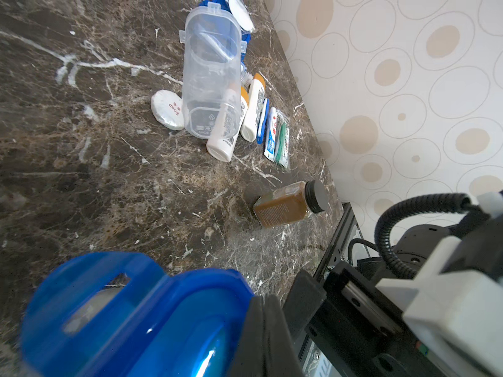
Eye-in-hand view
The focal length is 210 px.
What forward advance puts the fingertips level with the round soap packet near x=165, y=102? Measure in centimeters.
Projected onto the approach axis, the distance from the fingertips to the round soap packet near x=165, y=102 comes to 20.1 cm.
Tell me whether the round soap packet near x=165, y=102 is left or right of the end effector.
Compared with the jaws, the round soap packet near x=165, y=102 is off to the left.
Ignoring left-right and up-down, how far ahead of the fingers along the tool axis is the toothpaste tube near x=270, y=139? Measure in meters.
The fingertips would draw even with the toothpaste tube near x=270, y=139 after a forward move of 0.337 m.
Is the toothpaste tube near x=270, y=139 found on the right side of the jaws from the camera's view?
Yes
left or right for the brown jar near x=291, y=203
For alignment with the brown jar near x=291, y=203, the direction of travel is right.
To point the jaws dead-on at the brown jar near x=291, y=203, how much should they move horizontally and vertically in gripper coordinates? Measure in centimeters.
The alignment correction needed for the brown jar near x=291, y=203 in the end effector's frame is 4.0 cm to the right and 6.1 cm down.
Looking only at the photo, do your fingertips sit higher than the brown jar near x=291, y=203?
No.
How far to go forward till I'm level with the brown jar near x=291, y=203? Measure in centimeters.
The along-axis distance from the fingertips to the brown jar near x=291, y=203 works out to 19.0 cm.
